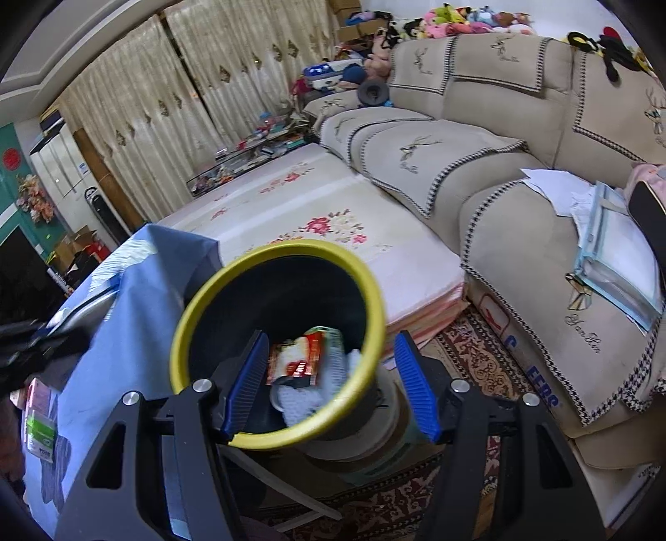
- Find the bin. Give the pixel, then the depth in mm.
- x=187, y=325, 269 millimeters
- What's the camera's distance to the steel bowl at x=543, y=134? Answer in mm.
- I can't see the steel bowl here.
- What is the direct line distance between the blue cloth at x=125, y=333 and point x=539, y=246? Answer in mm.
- The distance is about 760 millimeters.
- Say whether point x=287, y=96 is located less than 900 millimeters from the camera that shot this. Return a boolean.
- False
